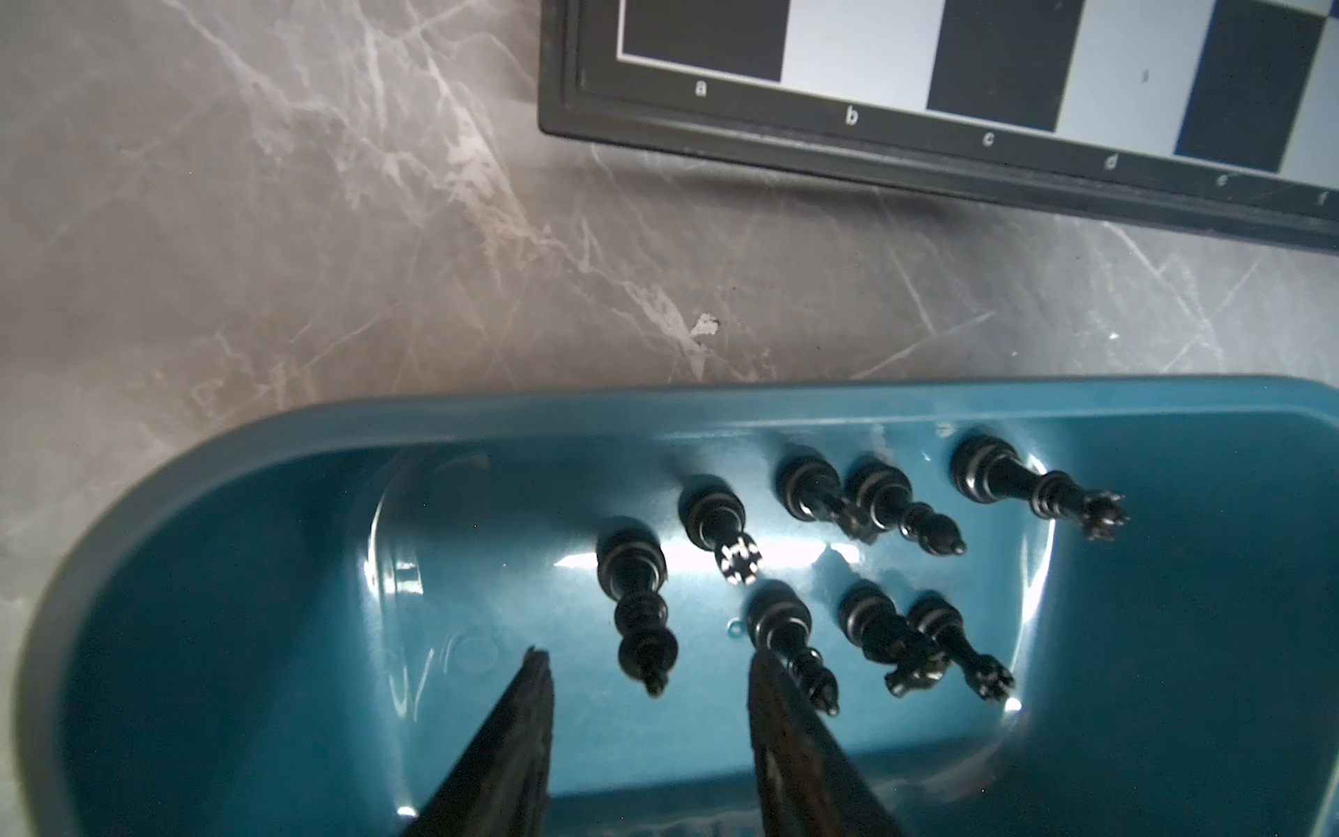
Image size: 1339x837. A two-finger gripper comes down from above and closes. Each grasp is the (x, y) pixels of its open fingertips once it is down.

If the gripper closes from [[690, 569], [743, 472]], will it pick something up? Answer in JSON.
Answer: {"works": true}

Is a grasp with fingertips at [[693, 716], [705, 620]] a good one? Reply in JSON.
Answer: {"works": false, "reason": "misses"}

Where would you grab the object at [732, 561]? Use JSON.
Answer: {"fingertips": [[706, 460], [725, 586]]}

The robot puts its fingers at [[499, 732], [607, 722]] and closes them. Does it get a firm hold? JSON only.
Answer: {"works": false, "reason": "misses"}

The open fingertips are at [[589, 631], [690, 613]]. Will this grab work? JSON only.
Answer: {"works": true}

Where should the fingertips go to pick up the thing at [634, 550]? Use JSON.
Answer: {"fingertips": [[542, 619], [729, 594]]}

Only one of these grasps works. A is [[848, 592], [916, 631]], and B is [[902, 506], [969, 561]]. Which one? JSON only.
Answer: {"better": "A", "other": "misses"}

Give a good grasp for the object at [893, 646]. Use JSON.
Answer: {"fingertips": [[838, 683], [906, 571]]}

